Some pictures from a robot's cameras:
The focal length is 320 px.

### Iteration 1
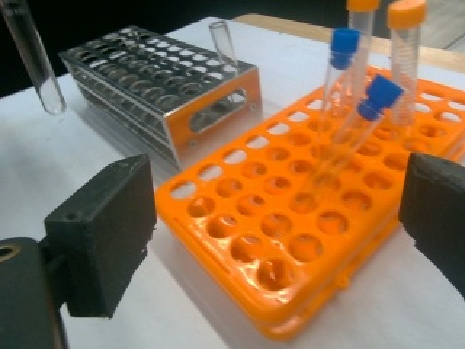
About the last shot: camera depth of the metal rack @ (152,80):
290 millimetres
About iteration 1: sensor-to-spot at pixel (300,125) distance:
245 millimetres

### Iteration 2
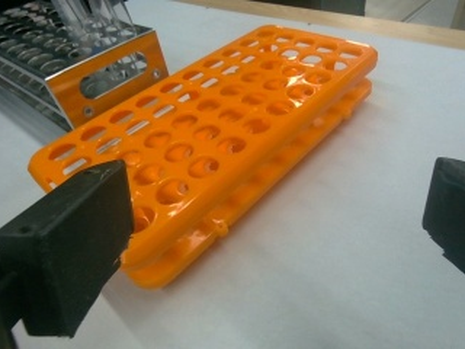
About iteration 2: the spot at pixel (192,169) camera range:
183 millimetres
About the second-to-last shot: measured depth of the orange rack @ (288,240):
172 millimetres
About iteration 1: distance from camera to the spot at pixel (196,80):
276 millimetres
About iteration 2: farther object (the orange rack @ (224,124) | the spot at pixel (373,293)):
The orange rack @ (224,124)
